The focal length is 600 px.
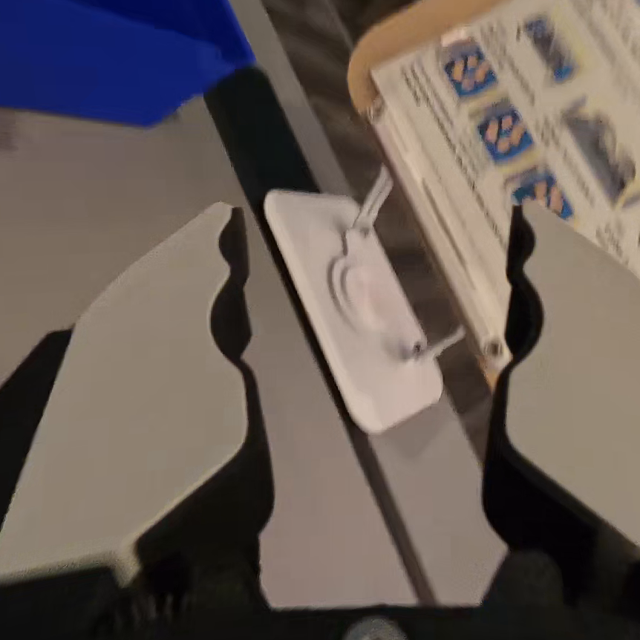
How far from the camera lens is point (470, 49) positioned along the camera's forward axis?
42.1 centimetres

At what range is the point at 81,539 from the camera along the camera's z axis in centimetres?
7.0

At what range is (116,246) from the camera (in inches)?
15.20

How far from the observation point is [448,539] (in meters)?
0.515

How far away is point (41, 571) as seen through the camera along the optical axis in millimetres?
68

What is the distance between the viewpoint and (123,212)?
40.1 cm

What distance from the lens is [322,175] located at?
0.620 meters

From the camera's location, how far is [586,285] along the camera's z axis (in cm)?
9.6

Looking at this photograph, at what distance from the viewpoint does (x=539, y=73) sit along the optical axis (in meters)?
0.402
